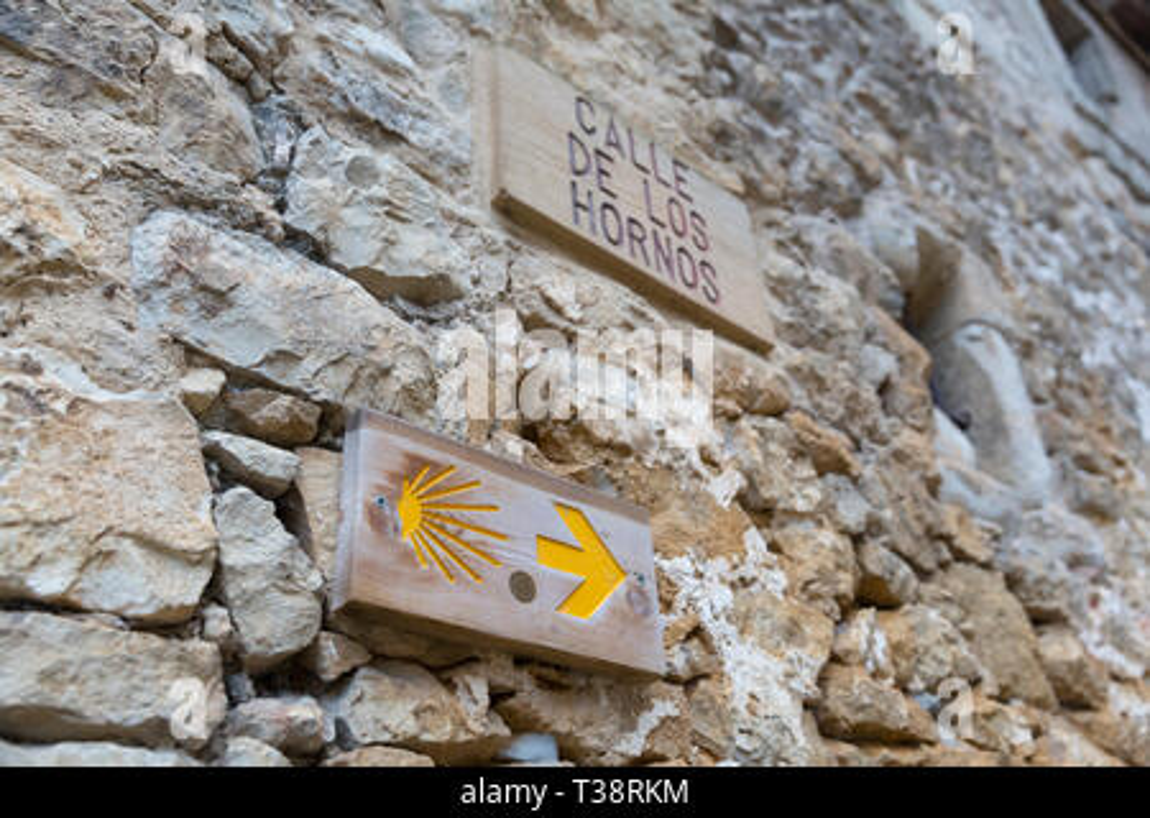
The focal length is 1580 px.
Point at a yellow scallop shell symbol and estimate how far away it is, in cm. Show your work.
Pixel: (443, 522)
Endpoints: (415, 479), (481, 581)
Apparent size = √((481 - 415)² + (581 - 479)²) = 121 px
Actual size ≈ 11.4 cm
Distance from the camera = focal length × actual size / apparent size = 1580 × 11.4 / 121 = 148.9 cm
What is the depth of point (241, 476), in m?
1.42
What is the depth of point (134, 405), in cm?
137.5
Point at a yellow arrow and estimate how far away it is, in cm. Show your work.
Pixel: (581, 563)
Endpoints: (558, 504), (596, 609)
Apparent size = √((596 - 558)² + (609 - 504)²) = 112 px
Actual size ≈ 11.4 cm
Distance from the camera = focal length × actual size / apparent size = 1580 × 11.4 / 112 = 160.8 cm
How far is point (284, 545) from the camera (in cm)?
139.5
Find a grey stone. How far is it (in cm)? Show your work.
Pixel: (277, 315)
Endpoints: (134, 249), (433, 389)
Apparent size = √((433 - 134)² + (389 - 249)²) = 330 px
Actual size ≈ 31.6 cm
Distance from the camera = focal length × actual size / apparent size = 1580 × 31.6 / 330 = 151.3 cm
